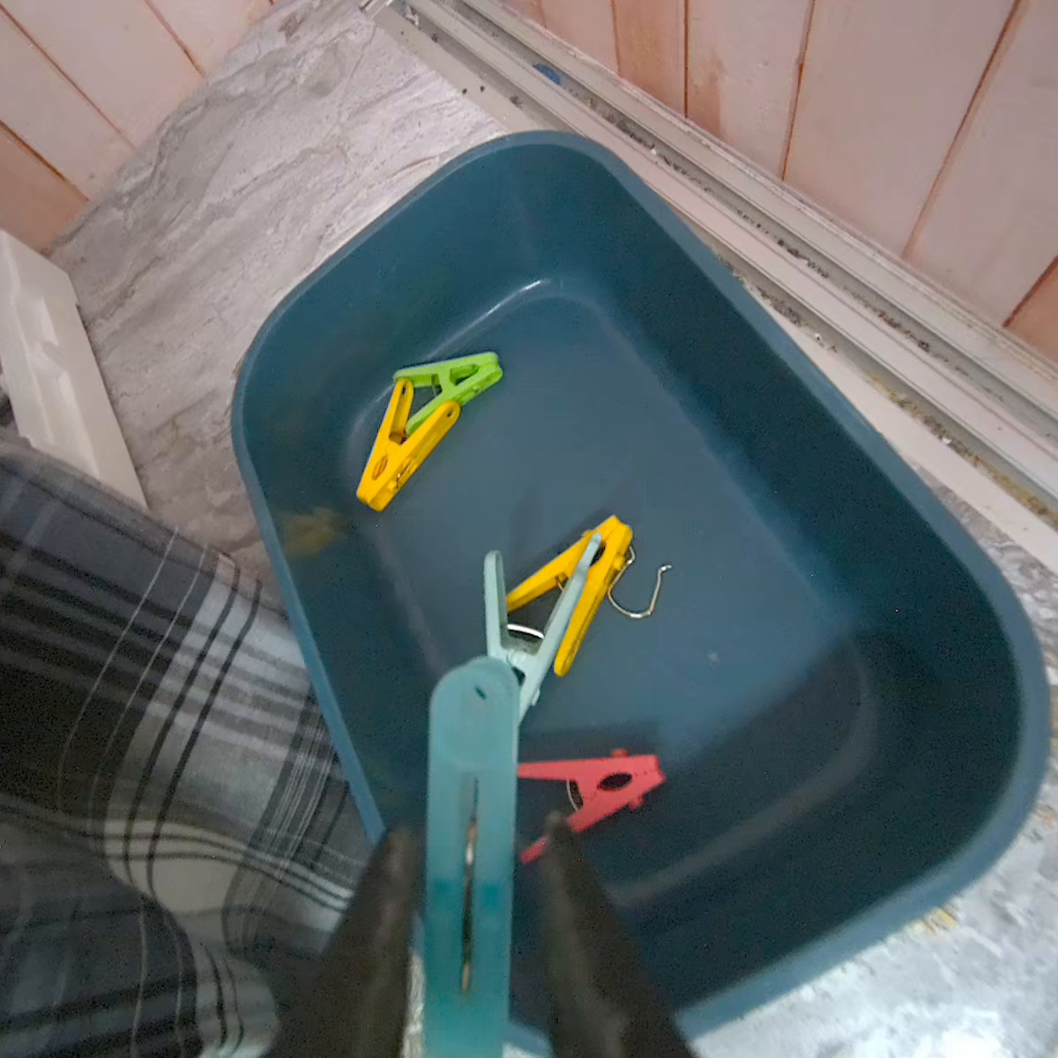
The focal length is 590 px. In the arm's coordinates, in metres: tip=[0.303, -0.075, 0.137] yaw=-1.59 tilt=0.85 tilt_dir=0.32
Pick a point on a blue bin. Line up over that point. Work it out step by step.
Blue bin: pixel (1025, 713)
Where the gripper would land: (486, 859)
Gap right in the image ~ 0.098 m
Gap up in the image ~ 0.023 m
Image right, in the arm's axes = (cos(yaw), sin(yaw)) = (cos(-1.59), sin(-1.59)) = (-0.019, -1.000)
Image up, in the arm's axes = (-sin(yaw), cos(yaw)) = (1.000, -0.019)
Move = gap right * image right + gap up * image up = 0.098 * (-0.019, -1.000) + 0.023 * (1.000, -0.019) = (0.021, -0.098) m
Target = tip + move = (0.303, -0.075) + (0.021, -0.098) = (0.324, -0.173) m
Distance to move = sqrt(0.021**2 + (-0.098)**2) = 0.100 m
Already lined up (within 0.02 m)? 0.100 >= 0.02, so no
